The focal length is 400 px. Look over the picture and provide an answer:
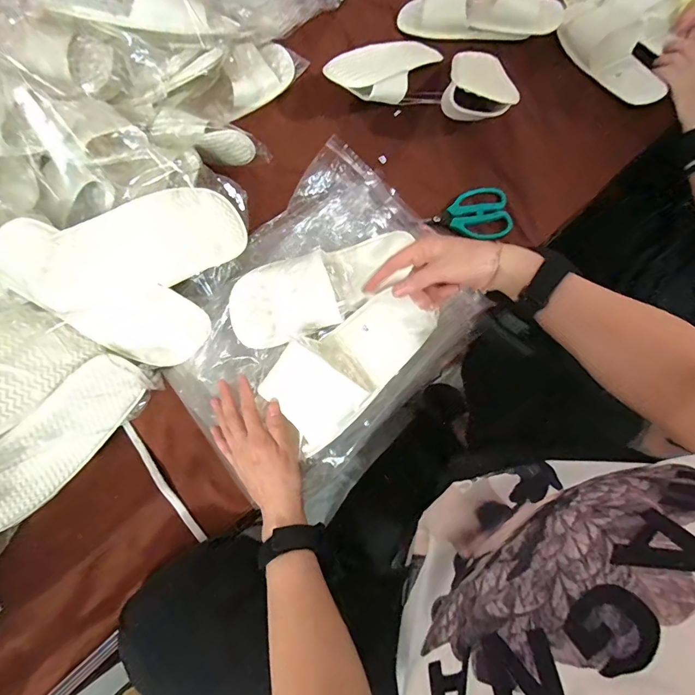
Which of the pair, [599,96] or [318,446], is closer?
[318,446]

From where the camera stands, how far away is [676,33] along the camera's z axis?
655mm

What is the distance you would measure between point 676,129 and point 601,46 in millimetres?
181

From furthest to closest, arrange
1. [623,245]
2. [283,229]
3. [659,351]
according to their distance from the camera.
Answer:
[623,245] > [283,229] > [659,351]

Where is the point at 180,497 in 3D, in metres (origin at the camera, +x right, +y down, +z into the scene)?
(-0.199, 0.179, 0.473)

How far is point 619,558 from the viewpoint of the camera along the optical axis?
216 mm

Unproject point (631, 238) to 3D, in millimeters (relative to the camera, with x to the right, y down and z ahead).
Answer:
(556, -213, 776)

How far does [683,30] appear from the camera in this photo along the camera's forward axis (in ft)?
2.151

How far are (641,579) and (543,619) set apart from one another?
0.189 ft

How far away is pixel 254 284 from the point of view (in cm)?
52.6

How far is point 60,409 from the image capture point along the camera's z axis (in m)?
0.443

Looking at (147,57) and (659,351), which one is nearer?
(659,351)

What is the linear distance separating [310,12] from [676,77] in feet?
2.014

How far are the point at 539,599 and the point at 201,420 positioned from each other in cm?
40.9

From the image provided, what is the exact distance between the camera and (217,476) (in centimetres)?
48.1

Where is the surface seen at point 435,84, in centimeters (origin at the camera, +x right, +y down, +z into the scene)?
(14.5, -43.4, 65.6)

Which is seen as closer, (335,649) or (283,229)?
(335,649)

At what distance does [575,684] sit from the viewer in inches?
7.55

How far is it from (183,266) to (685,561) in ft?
1.658

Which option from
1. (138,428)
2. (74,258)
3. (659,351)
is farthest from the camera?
(138,428)

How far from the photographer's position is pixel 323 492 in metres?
1.207

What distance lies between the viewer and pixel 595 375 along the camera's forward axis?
0.384m

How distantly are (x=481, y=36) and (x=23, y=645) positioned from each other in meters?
1.059
